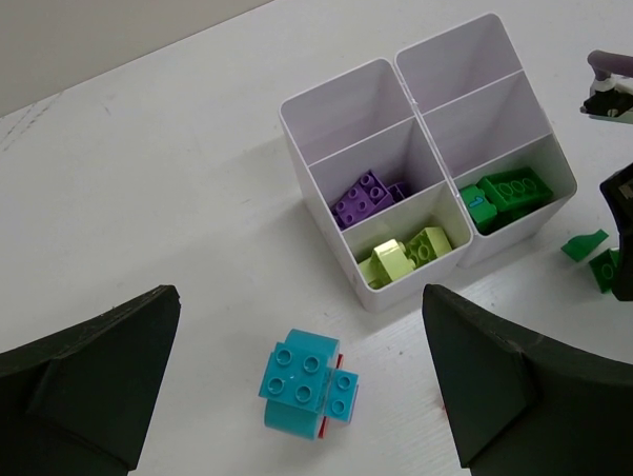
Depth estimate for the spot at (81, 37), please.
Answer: About 48.2 cm
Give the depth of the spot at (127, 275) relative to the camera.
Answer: About 40.8 cm
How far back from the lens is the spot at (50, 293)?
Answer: About 40.7 cm
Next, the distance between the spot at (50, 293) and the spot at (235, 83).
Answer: About 31.0 cm
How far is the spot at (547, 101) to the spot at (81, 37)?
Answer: About 53.5 cm
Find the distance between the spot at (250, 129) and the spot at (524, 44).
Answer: About 33.5 cm
